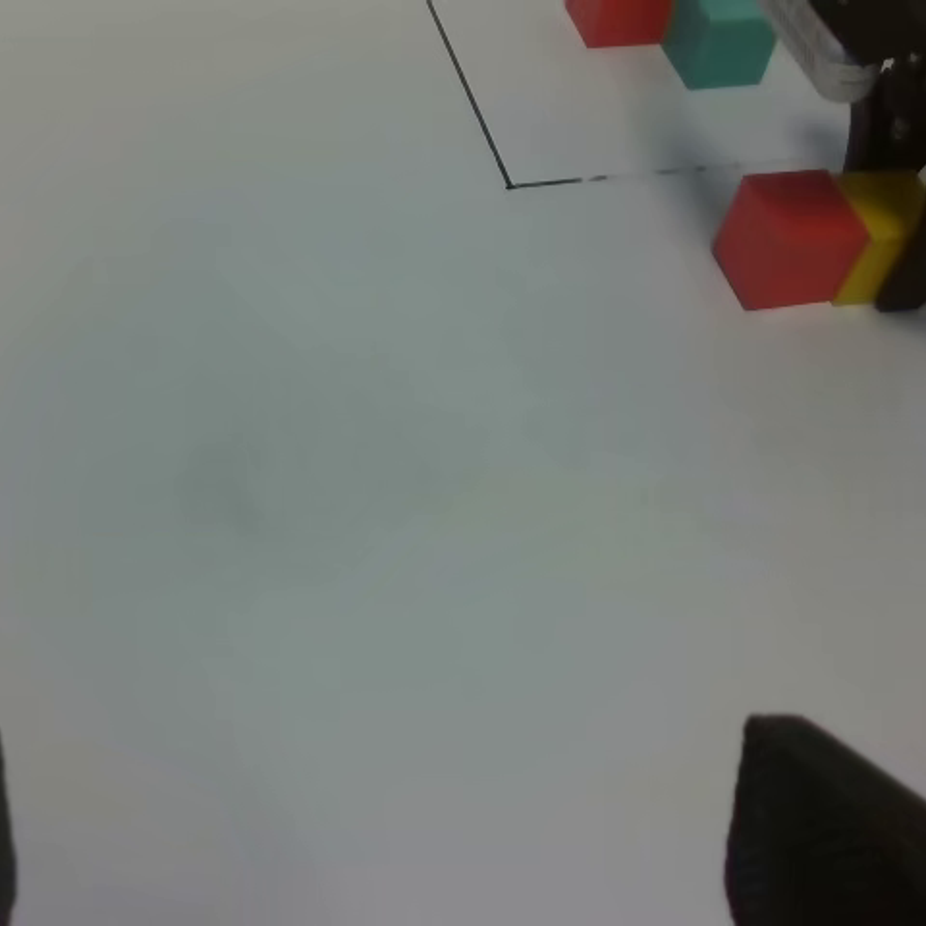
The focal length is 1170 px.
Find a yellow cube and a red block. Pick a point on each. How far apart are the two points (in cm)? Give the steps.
Yellow cube: pixel (890, 197), depth ≈ 47.8 cm
Red block: pixel (791, 240), depth ≈ 47.6 cm
Difference across the image ≈ 4.4 cm
Depth difference = 47.8 - 47.6 = 0.2 cm
Total distance = √(difference across the image² + depth difference²) = √(4.4² + 0.2²) = 4.4 cm
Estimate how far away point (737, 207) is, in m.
0.502
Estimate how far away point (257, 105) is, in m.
0.567
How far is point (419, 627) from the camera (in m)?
0.400
